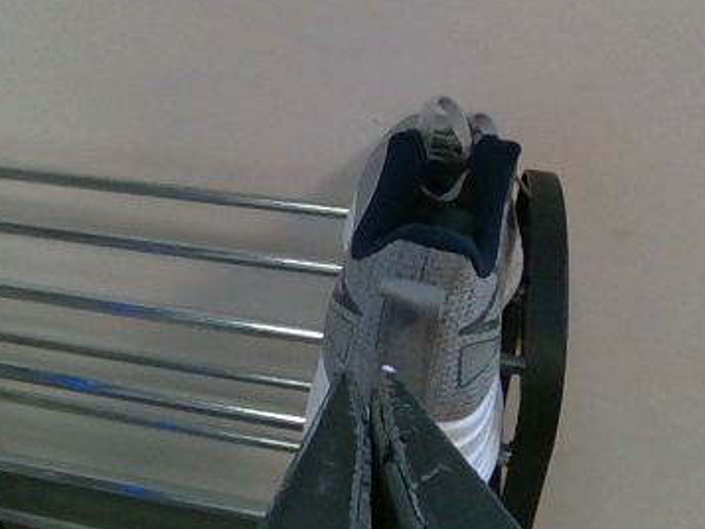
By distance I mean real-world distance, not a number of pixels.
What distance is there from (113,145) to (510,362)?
1.095 feet

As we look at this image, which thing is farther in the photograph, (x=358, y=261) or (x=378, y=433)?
(x=358, y=261)

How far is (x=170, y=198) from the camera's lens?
0.556 metres

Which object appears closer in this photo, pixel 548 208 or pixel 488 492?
pixel 488 492

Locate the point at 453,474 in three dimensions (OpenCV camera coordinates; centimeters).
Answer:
(1.0, 2.1, 8.0)

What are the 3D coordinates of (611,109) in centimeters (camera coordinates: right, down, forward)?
(16.4, -9.9, 50.4)

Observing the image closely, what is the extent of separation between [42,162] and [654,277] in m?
0.453

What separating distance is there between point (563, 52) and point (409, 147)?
0.171m

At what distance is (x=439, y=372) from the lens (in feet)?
0.953

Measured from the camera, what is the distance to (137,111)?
0.542 m

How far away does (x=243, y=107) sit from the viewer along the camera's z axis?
0.531m

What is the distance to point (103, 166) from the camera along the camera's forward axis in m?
0.569

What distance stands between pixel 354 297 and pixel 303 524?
0.228 meters

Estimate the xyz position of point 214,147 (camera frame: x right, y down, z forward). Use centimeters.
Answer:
(-9.8, -8.3, 54.9)

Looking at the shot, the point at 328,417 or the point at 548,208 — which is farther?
the point at 548,208

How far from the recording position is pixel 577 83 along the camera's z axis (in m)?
0.498

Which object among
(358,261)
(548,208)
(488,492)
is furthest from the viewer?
(548,208)

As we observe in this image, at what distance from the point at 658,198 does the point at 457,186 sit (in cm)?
23.1

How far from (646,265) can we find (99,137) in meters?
0.400

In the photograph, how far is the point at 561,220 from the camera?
414 mm

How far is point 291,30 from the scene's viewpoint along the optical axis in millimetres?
498

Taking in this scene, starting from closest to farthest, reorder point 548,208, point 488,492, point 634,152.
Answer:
point 488,492
point 548,208
point 634,152

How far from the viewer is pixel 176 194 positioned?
55.4 centimetres
